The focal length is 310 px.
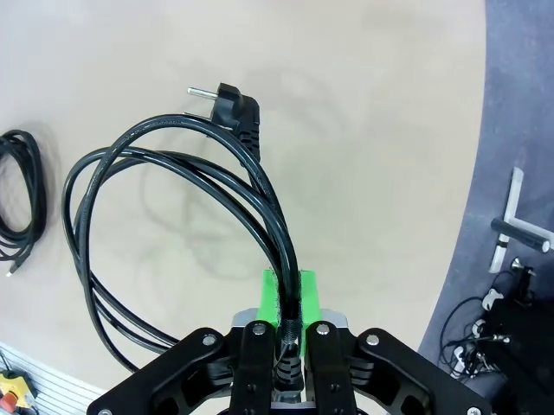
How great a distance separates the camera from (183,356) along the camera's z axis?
0.291 feet

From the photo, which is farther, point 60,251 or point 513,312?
point 513,312

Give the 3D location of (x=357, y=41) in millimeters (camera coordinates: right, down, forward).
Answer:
(67, -146, 234)

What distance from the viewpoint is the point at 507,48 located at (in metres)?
1.02

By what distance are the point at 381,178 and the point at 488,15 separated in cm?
143.7

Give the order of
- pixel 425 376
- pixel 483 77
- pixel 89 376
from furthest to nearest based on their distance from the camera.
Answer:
pixel 89 376, pixel 483 77, pixel 425 376

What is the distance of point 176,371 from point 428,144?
0.26m

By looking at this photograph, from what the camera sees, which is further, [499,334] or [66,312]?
[499,334]

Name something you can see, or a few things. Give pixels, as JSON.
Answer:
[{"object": "thick power cable", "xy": [228, 201]}]

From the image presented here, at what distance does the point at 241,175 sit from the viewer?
0.26m

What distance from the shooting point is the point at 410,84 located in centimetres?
24.1

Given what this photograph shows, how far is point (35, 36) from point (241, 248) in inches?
12.68

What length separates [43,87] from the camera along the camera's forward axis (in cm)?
23.5

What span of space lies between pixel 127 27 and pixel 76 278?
25.3 centimetres

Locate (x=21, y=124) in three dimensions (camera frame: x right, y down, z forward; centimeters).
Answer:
(-27.2, -9.3, 24.1)

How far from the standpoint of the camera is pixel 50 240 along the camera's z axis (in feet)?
0.87

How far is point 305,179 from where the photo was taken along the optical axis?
10.12 inches

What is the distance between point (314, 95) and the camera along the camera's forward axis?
0.24 meters
